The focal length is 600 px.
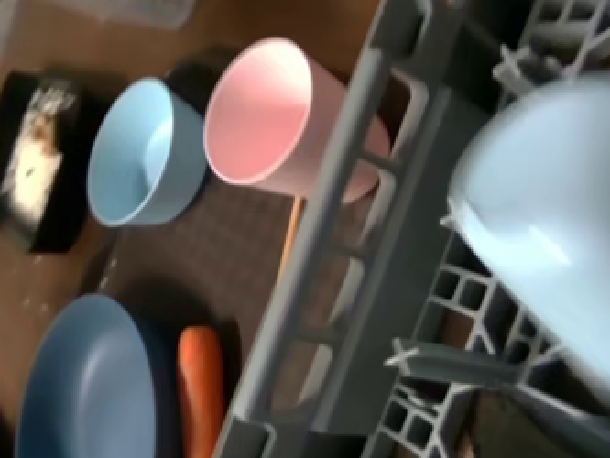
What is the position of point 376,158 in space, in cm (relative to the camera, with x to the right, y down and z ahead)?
(2.8, -2.9, 25.1)

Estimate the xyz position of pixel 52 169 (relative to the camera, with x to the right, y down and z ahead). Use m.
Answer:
(-0.288, -0.068, 0.642)

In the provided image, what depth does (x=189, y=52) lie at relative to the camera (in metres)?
0.513

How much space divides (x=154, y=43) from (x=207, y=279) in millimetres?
268

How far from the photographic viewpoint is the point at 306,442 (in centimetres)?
27.4

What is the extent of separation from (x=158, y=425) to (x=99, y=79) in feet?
1.353

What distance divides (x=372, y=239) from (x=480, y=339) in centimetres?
6.6

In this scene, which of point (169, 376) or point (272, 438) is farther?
point (169, 376)

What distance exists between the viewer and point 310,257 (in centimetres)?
24.2

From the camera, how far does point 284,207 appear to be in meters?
0.388

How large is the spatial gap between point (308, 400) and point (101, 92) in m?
0.473

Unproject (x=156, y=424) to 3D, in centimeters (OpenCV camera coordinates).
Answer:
(-9.2, 12.1, 36.1)

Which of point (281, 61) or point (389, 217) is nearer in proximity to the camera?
point (389, 217)

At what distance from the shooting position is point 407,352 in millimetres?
210

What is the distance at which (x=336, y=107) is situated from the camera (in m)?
0.293

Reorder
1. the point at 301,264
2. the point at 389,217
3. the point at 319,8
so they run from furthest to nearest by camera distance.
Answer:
the point at 319,8 → the point at 389,217 → the point at 301,264

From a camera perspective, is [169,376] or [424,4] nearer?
[424,4]

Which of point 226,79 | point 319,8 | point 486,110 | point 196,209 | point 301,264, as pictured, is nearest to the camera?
point 301,264

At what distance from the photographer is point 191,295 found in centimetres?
43.2

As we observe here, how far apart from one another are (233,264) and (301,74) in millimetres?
152

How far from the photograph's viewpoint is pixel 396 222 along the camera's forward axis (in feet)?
0.880

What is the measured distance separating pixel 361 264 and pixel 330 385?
0.055 meters

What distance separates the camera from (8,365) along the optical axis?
62.9cm
